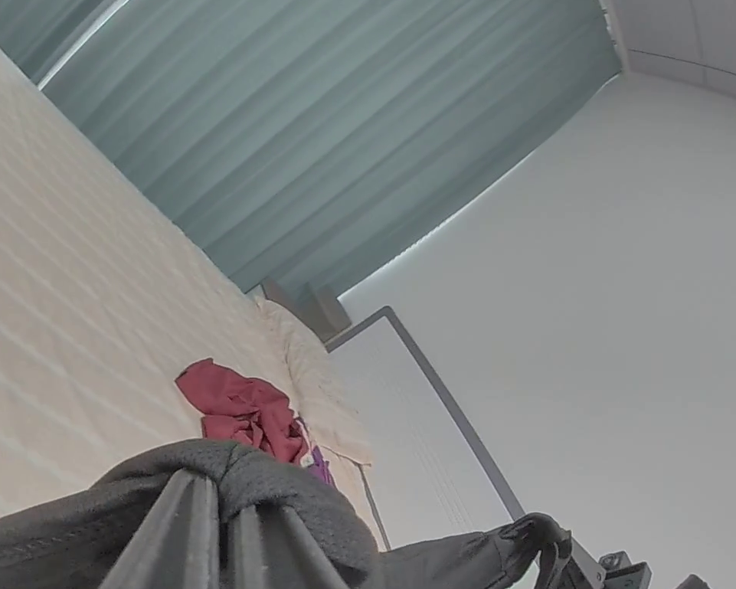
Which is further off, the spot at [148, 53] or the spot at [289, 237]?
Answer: spot at [289, 237]
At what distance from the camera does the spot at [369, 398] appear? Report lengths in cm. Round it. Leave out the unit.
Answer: 169
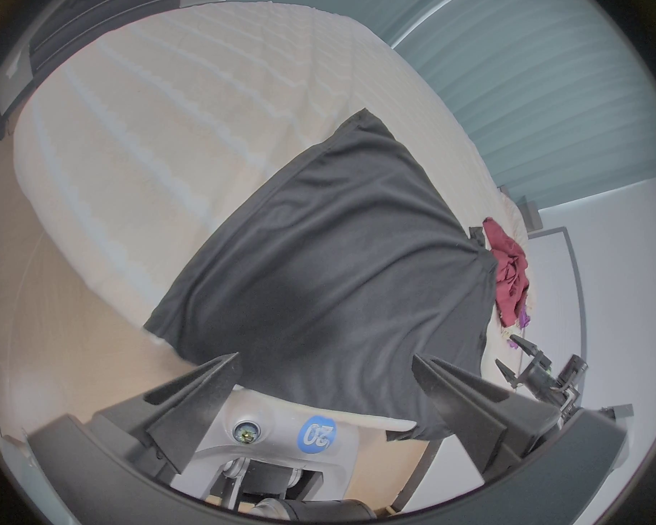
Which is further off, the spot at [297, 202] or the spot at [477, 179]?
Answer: spot at [477, 179]
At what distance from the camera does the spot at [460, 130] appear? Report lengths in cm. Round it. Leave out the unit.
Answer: 77
